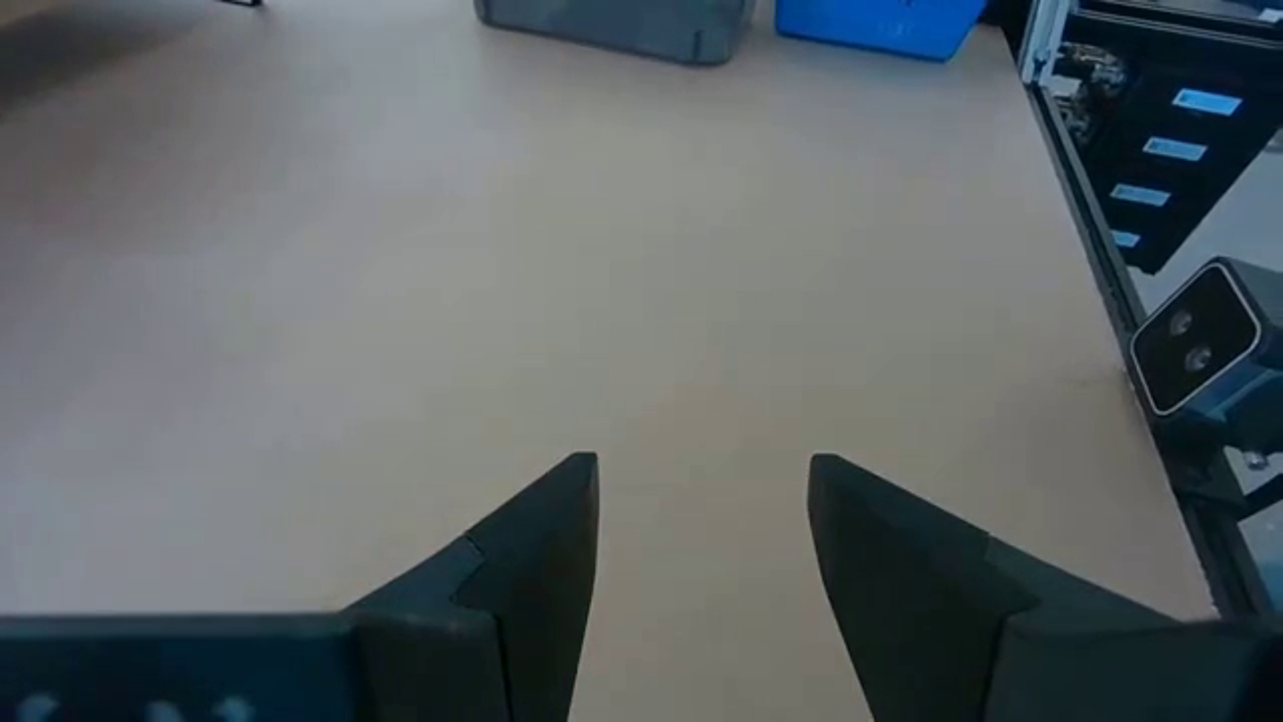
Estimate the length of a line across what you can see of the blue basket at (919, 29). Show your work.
Real size: about 14.6 cm
Edge pixels: (776, 30), (969, 30)
Size in pixels = 969 - 776 = 193 px
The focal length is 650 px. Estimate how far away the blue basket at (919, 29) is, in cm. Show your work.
Distance from the camera = focal length * real size / size in pixels = 650 * 14.6 / 193 = 49.2 cm
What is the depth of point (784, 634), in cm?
18.9
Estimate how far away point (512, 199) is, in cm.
33.0
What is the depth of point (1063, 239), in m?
0.359
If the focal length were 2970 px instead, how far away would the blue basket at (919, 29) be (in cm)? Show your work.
Distance from the camera = focal length * real size / size in pixels = 2970 * 14.6 / 193 = 224.7 cm
